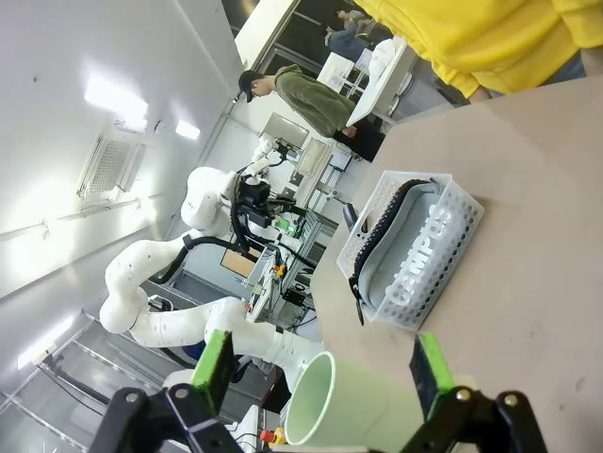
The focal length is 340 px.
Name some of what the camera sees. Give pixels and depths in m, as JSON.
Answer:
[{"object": "cup", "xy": [353, 401], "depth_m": 0.236}]

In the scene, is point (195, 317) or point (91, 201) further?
point (91, 201)

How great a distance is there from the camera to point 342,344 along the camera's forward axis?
0.649 meters

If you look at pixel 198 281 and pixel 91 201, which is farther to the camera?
pixel 198 281

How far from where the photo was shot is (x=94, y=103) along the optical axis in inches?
80.77

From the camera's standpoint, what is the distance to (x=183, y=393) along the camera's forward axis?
3.52 inches

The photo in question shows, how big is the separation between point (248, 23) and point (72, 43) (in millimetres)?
3944

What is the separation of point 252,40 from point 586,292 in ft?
18.473

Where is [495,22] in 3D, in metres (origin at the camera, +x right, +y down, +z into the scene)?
(0.297, -0.324, 0.396)

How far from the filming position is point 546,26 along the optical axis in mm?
349

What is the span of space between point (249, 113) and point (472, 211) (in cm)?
516.7

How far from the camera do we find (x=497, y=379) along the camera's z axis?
0.265 m

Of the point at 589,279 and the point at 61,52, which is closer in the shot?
the point at 589,279

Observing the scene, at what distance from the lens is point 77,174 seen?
2.282m

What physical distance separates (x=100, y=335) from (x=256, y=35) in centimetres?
482.3

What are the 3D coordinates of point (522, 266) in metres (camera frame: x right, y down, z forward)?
(0.229, 0.035, 0.304)

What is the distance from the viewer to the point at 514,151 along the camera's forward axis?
0.392m

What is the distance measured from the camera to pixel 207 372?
102 mm
